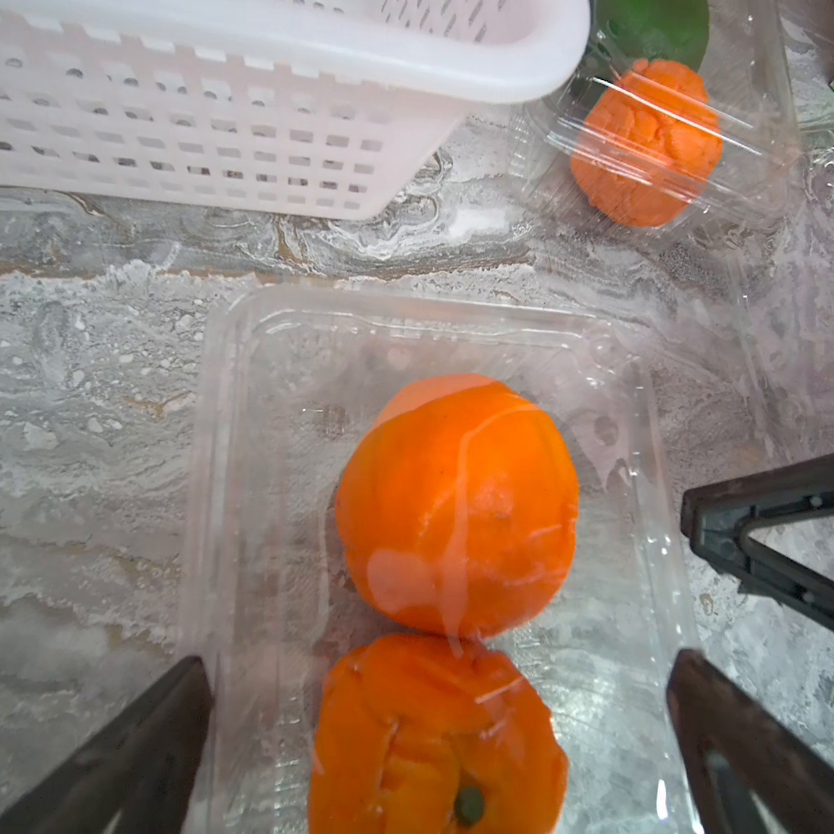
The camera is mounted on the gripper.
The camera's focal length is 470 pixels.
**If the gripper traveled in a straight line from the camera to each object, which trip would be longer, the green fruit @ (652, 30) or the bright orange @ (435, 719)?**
The green fruit.

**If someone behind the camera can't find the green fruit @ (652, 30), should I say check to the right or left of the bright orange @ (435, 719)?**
Right.

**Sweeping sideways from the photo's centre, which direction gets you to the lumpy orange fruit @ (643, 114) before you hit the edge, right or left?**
Right.

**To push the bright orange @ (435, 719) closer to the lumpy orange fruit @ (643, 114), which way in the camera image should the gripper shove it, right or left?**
Right.

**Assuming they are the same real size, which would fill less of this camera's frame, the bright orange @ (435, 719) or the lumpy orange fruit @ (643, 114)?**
The lumpy orange fruit.

